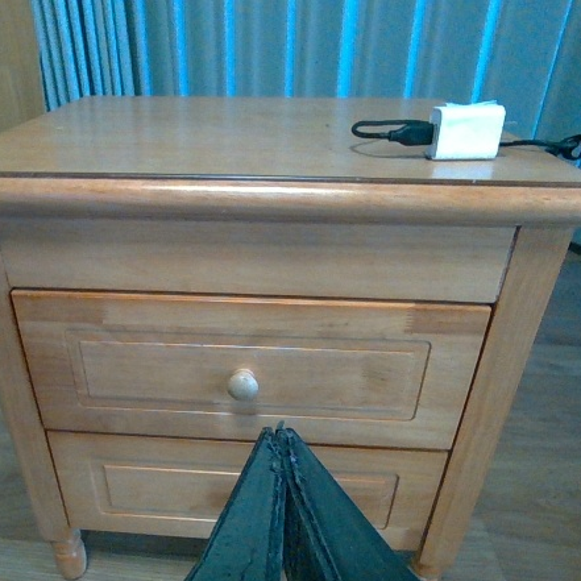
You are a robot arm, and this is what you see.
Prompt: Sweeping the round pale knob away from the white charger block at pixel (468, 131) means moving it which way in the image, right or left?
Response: Left

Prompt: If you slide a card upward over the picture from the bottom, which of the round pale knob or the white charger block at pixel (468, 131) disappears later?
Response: The white charger block

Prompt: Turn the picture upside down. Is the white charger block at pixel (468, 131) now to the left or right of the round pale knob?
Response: Left

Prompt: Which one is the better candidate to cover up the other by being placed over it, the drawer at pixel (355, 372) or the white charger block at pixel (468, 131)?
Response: The drawer

